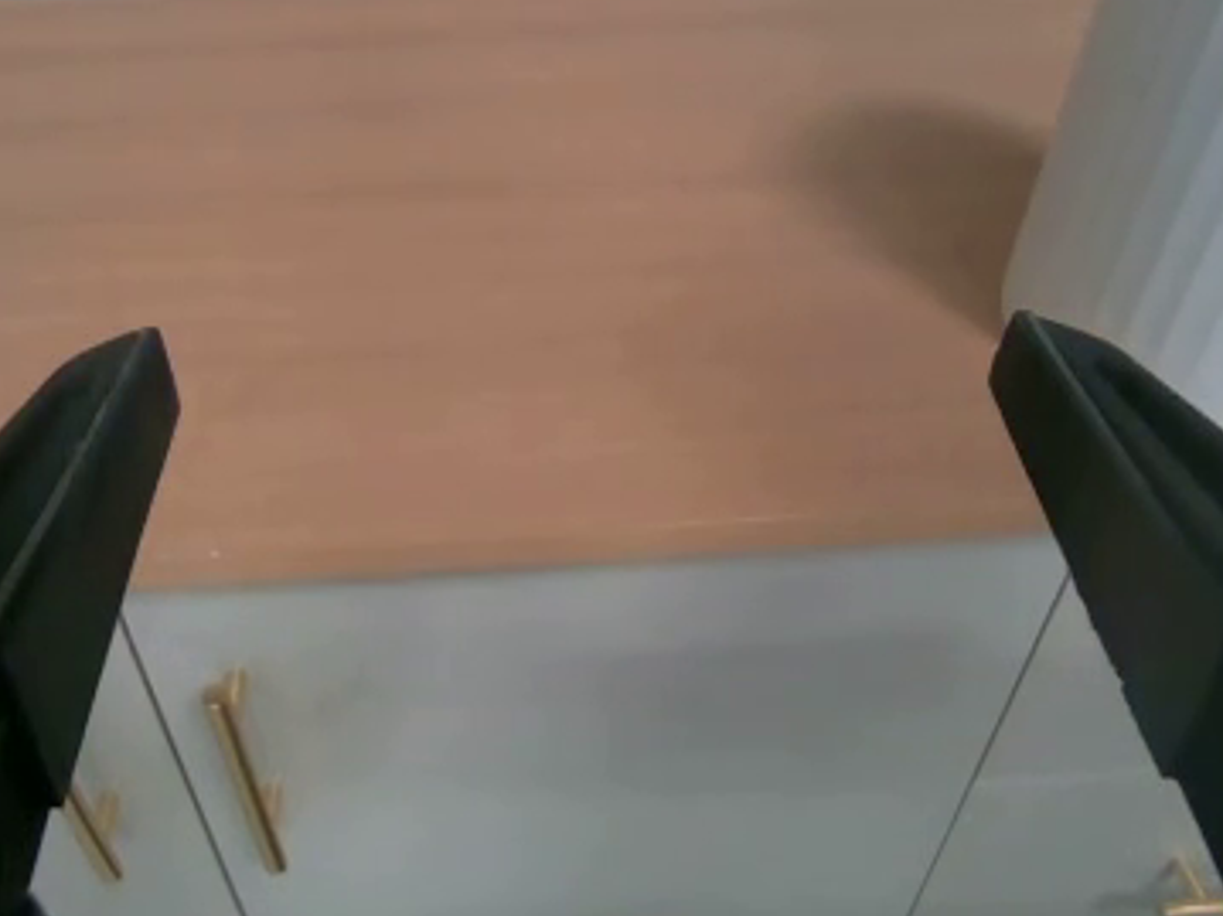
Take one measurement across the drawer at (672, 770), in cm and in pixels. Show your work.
Physical size ≈ 38.8 cm
Edge pixels: (203, 800), (978, 752)
Size in pixels = √((978 - 203)² + (800 - 752)²) = 776 px
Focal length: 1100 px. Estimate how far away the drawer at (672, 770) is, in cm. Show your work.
Depth = focal length × physical size / size in pixels = 1100 × 38.8 / 776 = 55.0 cm
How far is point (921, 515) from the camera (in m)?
0.403
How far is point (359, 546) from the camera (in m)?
0.387
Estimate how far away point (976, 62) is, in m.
0.707
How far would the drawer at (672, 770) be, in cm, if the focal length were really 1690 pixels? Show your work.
Depth = focal length × physical size / size in pixels = 1690 × 38.8 / 776 = 84.5 cm
